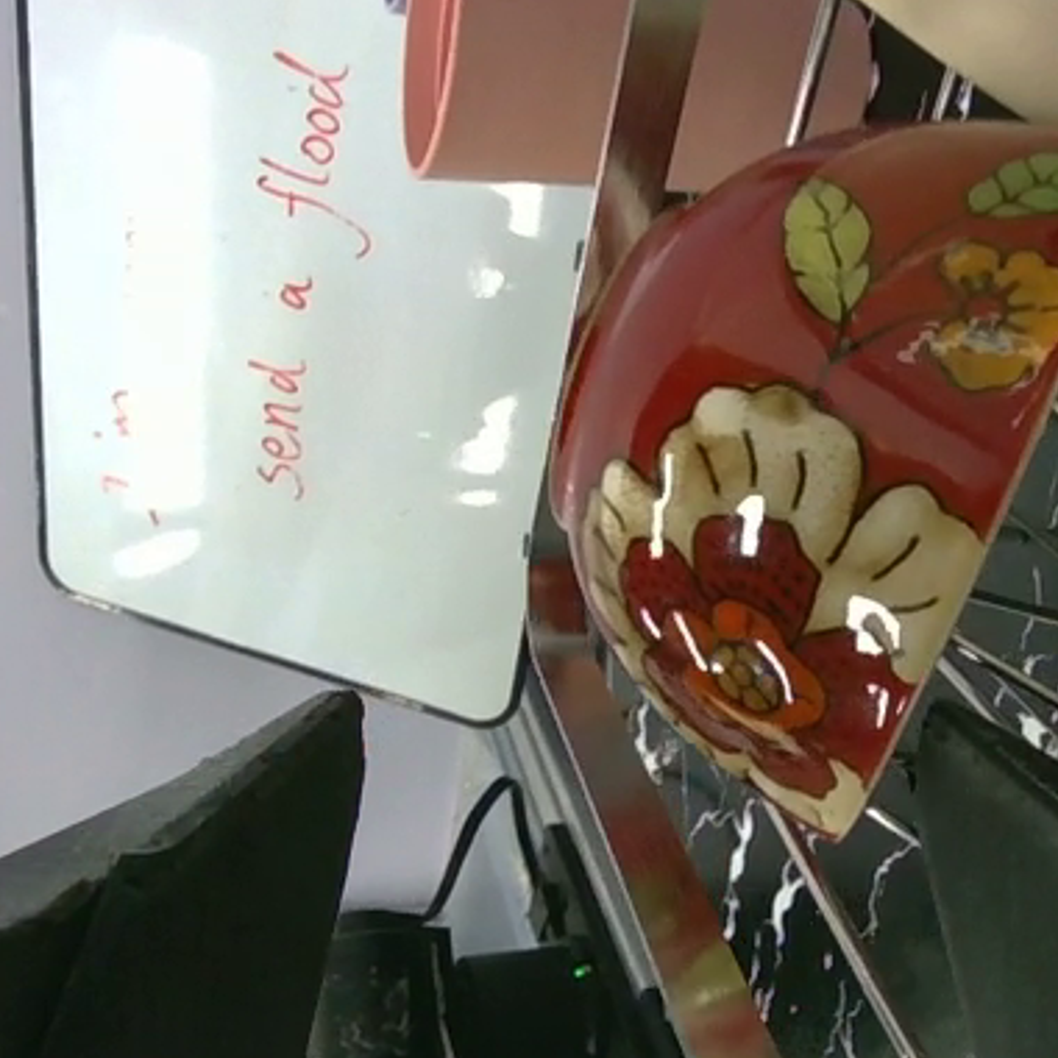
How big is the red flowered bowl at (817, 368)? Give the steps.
Real size ≈ 8.8 cm
Edges: (665, 711), (925, 126)
Apparent size = √((925 - 665)² + (711 - 126)²) = 640 px
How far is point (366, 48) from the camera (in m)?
0.478
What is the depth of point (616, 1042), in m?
0.477
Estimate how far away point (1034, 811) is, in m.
0.101
